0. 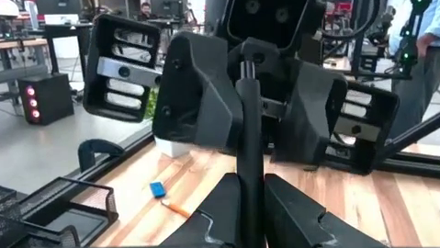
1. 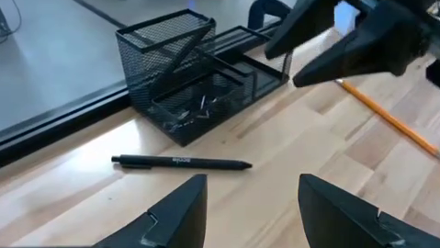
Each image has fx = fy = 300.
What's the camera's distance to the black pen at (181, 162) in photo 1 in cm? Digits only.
30.6
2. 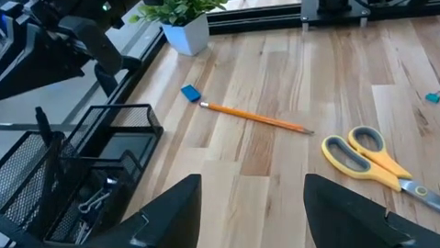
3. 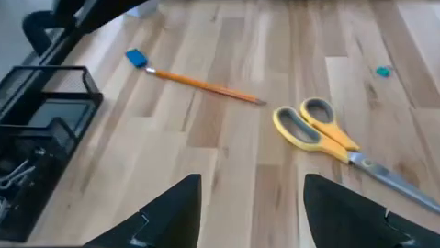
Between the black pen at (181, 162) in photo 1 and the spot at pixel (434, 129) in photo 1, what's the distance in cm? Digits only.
31.3
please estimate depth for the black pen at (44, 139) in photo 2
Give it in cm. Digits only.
33.8
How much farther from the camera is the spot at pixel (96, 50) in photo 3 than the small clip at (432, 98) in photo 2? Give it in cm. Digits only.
11.6
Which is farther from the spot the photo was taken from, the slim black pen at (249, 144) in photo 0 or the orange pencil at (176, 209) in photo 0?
orange pencil
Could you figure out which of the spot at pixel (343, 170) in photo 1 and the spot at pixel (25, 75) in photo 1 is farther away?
spot at pixel (25, 75) in photo 1
